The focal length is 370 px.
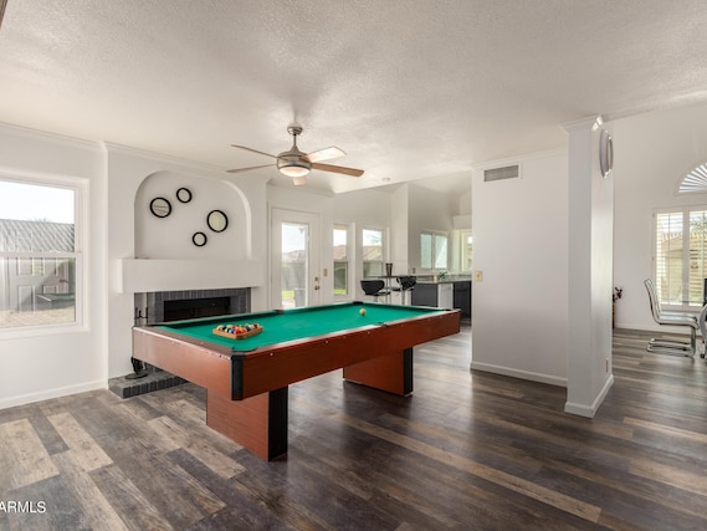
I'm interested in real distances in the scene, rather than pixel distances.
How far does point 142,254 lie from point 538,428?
165 inches

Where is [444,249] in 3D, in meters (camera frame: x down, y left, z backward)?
(-0.42, -2.35, -9.63)

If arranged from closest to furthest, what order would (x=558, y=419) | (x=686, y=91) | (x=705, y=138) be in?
(x=686, y=91) → (x=558, y=419) → (x=705, y=138)

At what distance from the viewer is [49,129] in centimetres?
342

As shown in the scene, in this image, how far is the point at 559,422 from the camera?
9.64ft

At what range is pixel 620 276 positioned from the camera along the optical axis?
6.90m

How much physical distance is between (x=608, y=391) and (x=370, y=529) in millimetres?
2992

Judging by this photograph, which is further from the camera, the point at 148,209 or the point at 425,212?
the point at 425,212

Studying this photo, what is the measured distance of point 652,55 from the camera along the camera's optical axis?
208cm

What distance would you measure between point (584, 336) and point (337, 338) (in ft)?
7.16

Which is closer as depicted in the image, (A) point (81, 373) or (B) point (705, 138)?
(A) point (81, 373)

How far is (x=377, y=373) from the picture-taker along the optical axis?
12.2 feet

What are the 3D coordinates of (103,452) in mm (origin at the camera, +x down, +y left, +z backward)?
(1259, 1686, -2545)

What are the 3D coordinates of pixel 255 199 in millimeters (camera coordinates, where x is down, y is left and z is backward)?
(-886, 1313, -5035)

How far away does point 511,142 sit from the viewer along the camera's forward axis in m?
3.60

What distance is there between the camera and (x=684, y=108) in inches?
240

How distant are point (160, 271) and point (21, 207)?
1309mm

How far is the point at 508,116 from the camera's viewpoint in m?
2.97

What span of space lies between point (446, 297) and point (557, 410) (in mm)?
4695

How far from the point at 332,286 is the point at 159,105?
12.8 ft

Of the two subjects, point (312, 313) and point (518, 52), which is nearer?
point (518, 52)

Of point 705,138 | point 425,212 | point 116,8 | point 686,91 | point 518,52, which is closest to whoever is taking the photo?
point 116,8

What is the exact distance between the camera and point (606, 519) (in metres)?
1.83
